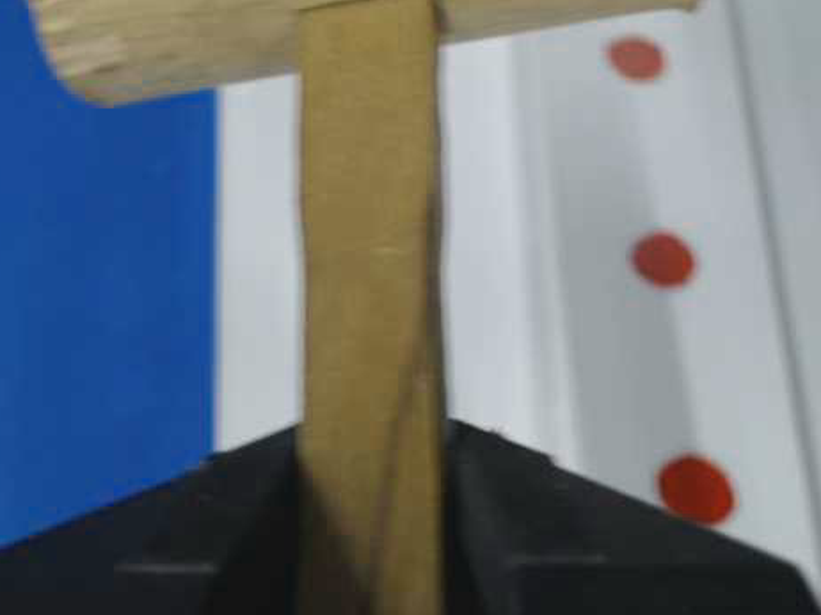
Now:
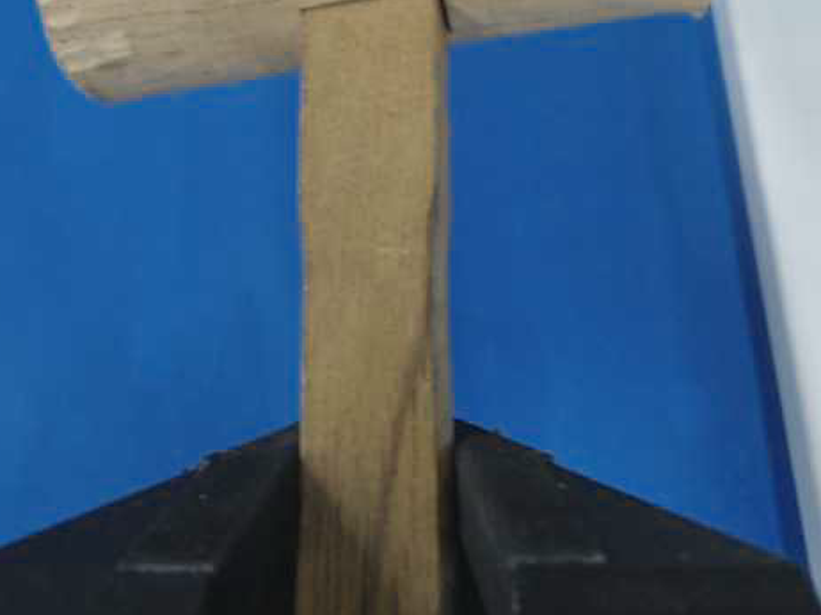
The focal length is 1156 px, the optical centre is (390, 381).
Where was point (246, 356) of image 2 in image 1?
out of view
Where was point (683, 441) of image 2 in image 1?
[125, 446]
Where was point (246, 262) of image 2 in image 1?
out of view
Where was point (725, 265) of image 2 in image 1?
[191, 286]
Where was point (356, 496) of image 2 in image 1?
moved
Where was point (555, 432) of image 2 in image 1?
[4, 430]
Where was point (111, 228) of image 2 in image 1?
out of view
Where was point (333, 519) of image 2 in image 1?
moved
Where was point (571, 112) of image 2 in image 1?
[69, 128]
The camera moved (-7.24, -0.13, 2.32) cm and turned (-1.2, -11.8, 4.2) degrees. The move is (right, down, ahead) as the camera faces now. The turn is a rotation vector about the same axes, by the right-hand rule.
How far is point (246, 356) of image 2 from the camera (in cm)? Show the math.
In image 1: out of view, so can't triangulate
Estimated depth ≈ 29.0 cm
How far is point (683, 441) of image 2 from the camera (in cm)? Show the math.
In image 1: (125, 446)
Lens distortion: small
With the camera's turn undone = (125, 446) rotated by (1.2, 11.8, -4.2) degrees = (372, 430)
Disparity in x = 372 − 683 = -311 px
Pixels from centre = 372 − 390 = -18 px
Depth = (focal length × move right − pixels from centre × move ahead) ÷ disparity = (1156 × (-7.24) − (-18) × 2.32) ÷ (-311) = (-8369.44 − (-41.76)) ÷ (-311) = -8327.68 ÷ (-311) = 26.8 cm
